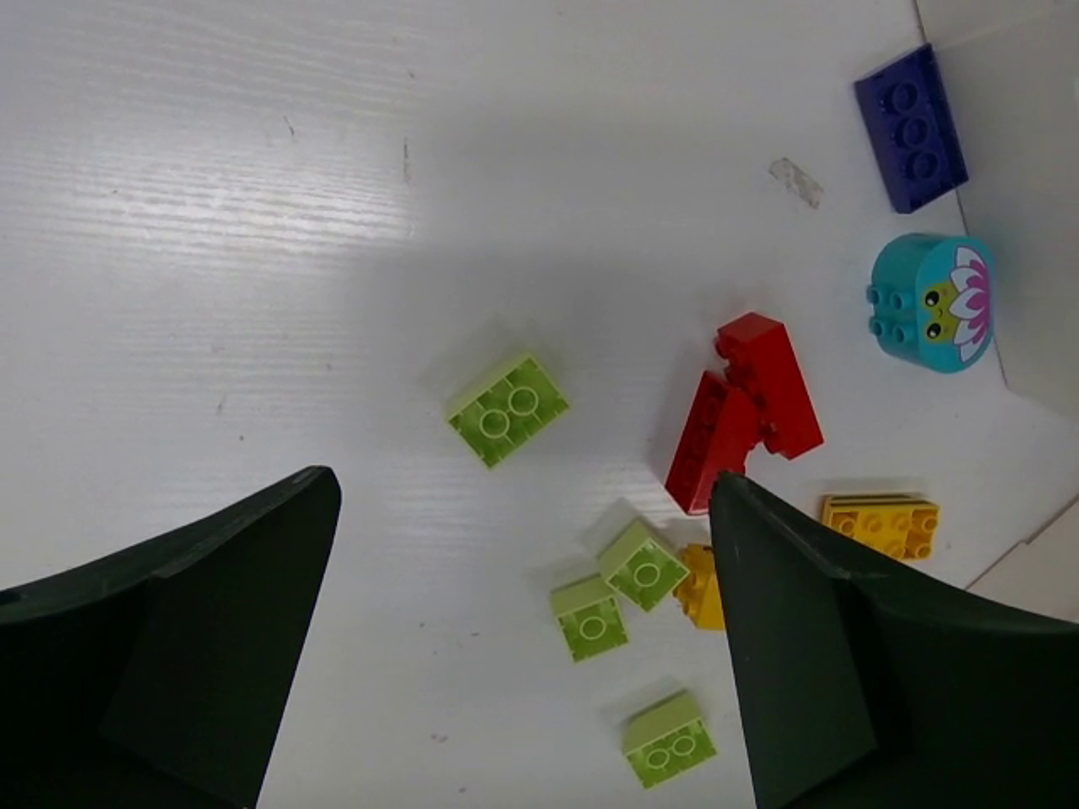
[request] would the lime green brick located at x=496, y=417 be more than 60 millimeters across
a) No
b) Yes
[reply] a) No
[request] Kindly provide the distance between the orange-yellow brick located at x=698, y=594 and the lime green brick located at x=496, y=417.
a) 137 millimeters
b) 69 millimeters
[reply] a) 137 millimeters
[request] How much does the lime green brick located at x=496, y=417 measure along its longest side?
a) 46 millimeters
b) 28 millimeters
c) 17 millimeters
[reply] a) 46 millimeters
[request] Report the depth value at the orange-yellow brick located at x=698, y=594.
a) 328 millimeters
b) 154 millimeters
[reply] a) 328 millimeters
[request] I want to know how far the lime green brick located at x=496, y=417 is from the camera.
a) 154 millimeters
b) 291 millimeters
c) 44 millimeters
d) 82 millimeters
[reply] b) 291 millimeters
